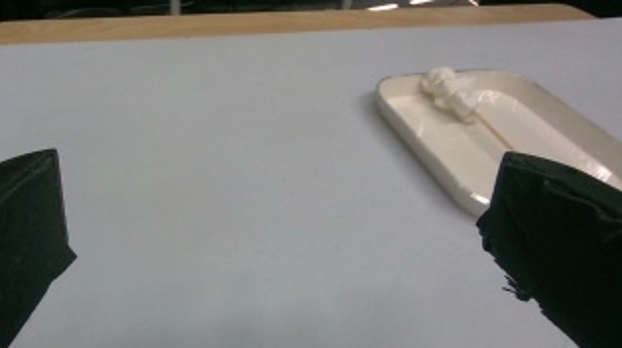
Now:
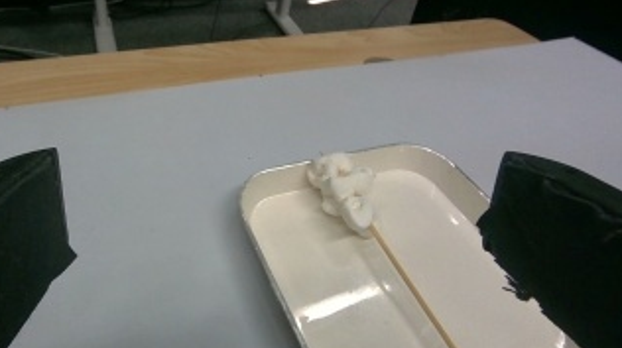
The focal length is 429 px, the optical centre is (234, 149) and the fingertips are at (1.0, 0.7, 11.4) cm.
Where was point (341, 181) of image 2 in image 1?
[451, 82]
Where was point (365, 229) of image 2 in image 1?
[469, 113]
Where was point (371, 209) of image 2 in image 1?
[475, 100]
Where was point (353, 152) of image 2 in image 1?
[456, 69]
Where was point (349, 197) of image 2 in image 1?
[458, 91]
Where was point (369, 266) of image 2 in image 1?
[472, 139]
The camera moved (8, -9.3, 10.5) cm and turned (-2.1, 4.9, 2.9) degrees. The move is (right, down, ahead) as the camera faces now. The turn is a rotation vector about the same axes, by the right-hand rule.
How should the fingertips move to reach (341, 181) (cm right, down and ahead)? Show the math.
Same point in image 1: (451, 82)
Lens distortion: small
Without the rotation = (451, 82) rotated by (2.1, -4.9, -2.9) degrees = (404, 59)
Parallax in y = 59 − 181 = -122 px
Pixels from centre = 59 − 149 = -90 px
Depth = (focal length × move down − pixels from centre × move ahead) / parallax = (429 × (-9.3) − (-90) × 10.5) / (-122) = (-3989.7 − (-945)) / (-122) = -3044.7 / (-122) = 25.0 cm
Right of the camera = (x − centre x) × depth / focal length = (341 − 234) × 25.0 / 429 = 6.2 cm
Down from the camera = (y − centre y) × depth / focal length = (181 − 149) × 25.0 / 429 = 1.9 cm
From the fingertips = (right, down, depth) − fingertips = (6.2, 1.9, 25.0) − (1.0, 0.7, 11.4) = (5.2, 1.2, 13.6) cm
Would the fingertips close on that exact spot? no
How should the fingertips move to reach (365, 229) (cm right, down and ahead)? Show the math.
Same point in image 1: (469, 113)
Lens distortion: small
Without the rotation = (469, 113) rotated by (2.1, -4.9, -2.9) degrees = (422, 88)
Parallax in y = 88 − 229 = -141 px
Pixels from centre = 88 − 149 = -61 px
Depth = (focal length × move down − pixels from centre × move ahead) / parallax = (429 × (-9.3) − (-61) × 10.5) / (-141) = (-3989.7 − (-640.5)) / (-141) = -3349.2 / (-141) = 23.8 cm
Right of the camera = (x − centre x) × depth / focal length = (365 − 234) × 23.8 / 429 = 7.3 cm
Down from the camera = (y − centre y) × depth / focal length = (229 − 149) × 23.8 / 429 = 4.4 cm
From the fingertips = (right, down, depth) − fingertips = (7.3, 4.4, 23.8) − (1.0, 0.7, 11.4) = (6.3, 3.7, 12.4) cm
Would the fingertips close on that exact spot? no
